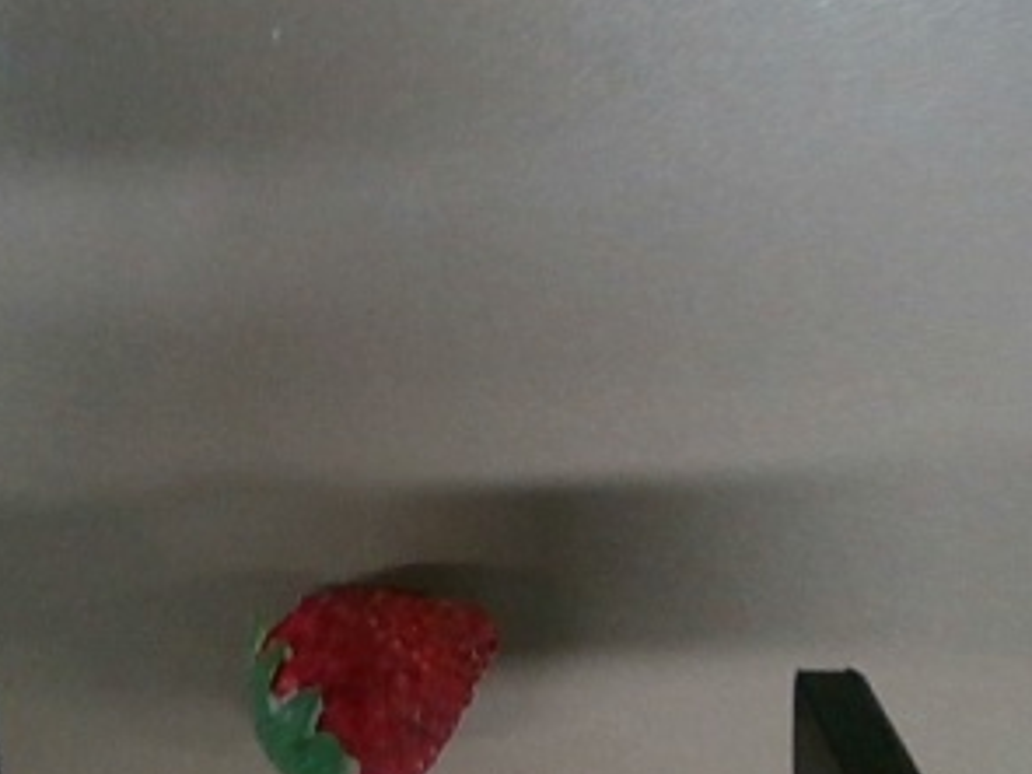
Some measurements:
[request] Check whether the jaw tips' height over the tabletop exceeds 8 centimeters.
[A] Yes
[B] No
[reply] [B] No
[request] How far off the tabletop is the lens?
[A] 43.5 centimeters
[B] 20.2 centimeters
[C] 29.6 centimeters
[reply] [B] 20.2 centimeters
